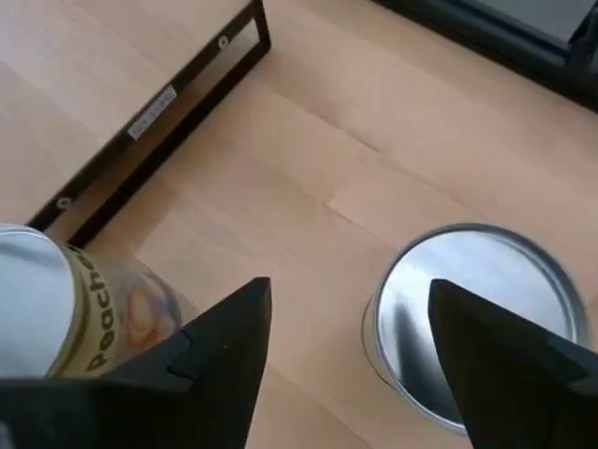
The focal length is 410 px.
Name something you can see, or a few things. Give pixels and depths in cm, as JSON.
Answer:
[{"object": "silver-topped can", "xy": [493, 271], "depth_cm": 14.3}]

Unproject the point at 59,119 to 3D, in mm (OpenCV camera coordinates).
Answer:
(-134, -59, 232)

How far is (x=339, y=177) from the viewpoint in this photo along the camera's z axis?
0.826 ft

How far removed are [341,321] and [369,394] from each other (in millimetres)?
41

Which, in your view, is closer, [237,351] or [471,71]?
[237,351]

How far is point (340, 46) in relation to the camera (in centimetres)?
28.1

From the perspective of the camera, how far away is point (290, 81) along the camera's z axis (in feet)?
0.906

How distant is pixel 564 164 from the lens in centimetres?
24.0

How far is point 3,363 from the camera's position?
0.464 feet

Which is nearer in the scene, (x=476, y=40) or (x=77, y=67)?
(x=77, y=67)

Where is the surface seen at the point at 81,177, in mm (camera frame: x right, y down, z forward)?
(-118, -25, 225)

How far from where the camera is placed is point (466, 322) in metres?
0.078

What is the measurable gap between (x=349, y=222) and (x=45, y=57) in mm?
206

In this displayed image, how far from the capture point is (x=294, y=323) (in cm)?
22.9

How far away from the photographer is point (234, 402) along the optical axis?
6.4 centimetres

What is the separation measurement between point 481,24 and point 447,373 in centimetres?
25.5

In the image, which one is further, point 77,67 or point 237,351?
point 77,67

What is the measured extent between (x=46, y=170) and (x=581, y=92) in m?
0.322
